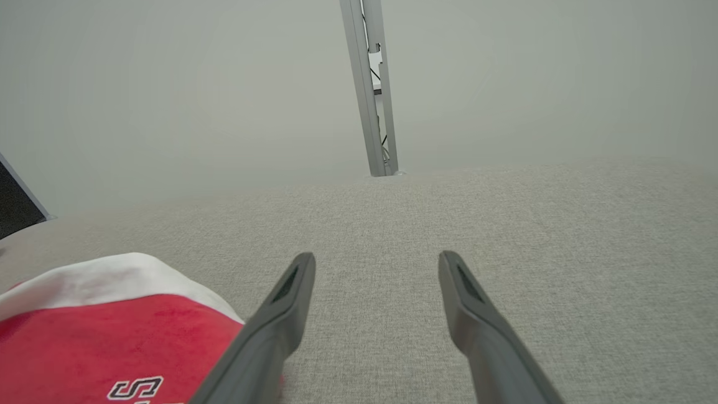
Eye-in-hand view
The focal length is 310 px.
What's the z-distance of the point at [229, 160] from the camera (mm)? 758 millimetres
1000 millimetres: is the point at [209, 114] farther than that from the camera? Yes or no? No
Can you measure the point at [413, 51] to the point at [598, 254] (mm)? 512 millimetres
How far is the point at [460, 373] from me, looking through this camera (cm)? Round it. 15 centimetres
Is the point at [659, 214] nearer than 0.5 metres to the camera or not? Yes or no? Yes
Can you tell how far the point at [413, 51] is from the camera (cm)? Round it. 61 centimetres
